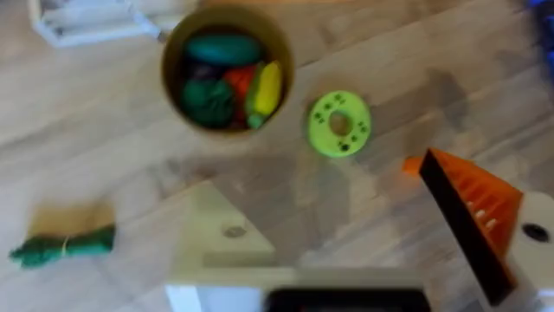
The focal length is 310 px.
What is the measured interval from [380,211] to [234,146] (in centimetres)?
22.8

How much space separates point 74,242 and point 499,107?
0.655 metres

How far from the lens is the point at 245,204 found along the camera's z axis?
0.422m

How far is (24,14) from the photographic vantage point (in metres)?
0.414

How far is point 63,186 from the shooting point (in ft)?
1.274

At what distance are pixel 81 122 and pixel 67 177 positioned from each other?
71mm

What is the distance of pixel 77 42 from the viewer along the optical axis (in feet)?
1.314

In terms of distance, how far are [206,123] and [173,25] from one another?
14.2 cm

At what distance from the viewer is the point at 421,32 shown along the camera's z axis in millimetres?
520

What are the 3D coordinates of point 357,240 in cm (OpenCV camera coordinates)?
(11.5, 11.3, 43.9)

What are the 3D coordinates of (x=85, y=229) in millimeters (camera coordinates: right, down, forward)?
(-230, 85, 383)

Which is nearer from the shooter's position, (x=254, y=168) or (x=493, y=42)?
(x=254, y=168)

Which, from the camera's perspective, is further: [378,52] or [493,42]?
[493,42]

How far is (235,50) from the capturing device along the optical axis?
39.1 centimetres

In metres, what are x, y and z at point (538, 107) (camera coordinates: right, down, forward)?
(0.452, -0.089, 0.539)

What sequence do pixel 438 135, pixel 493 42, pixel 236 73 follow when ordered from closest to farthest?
pixel 236 73, pixel 438 135, pixel 493 42

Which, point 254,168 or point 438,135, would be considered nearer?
point 254,168

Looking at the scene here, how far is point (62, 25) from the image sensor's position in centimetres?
37.5

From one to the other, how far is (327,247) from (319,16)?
1.137 ft

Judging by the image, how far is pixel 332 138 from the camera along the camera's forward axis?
1.448 feet

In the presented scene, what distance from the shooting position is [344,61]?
1.595 ft

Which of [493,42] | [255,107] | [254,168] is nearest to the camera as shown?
[255,107]

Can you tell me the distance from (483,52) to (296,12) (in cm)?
32.9
